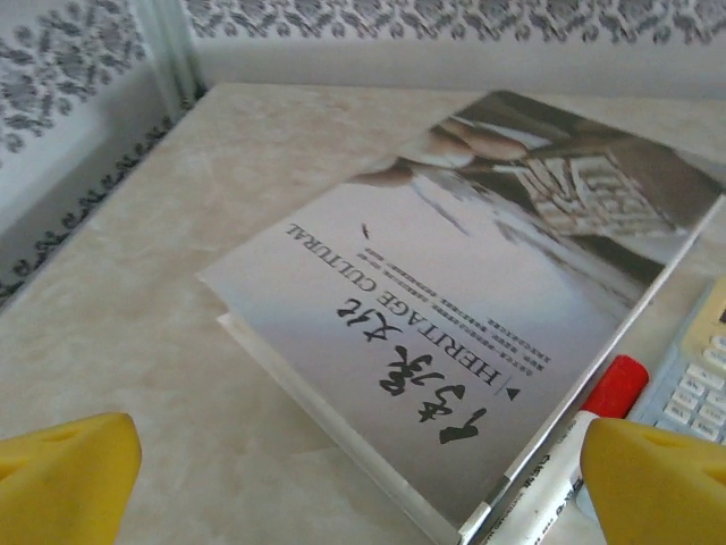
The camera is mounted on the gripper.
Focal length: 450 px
Can you see whether the red-capped marker @ (555, 470) or the book @ (454, 283) is farther from the camera? Answer: the book
At what distance from the camera does the spot at (61, 53) appear? Answer: 14.5 inches
is the spot at (446, 61) further away than 10 inches from cam
(yes/no) Answer: yes
Depth reading at the spot at (554, 486)? Answer: 6.8 inches
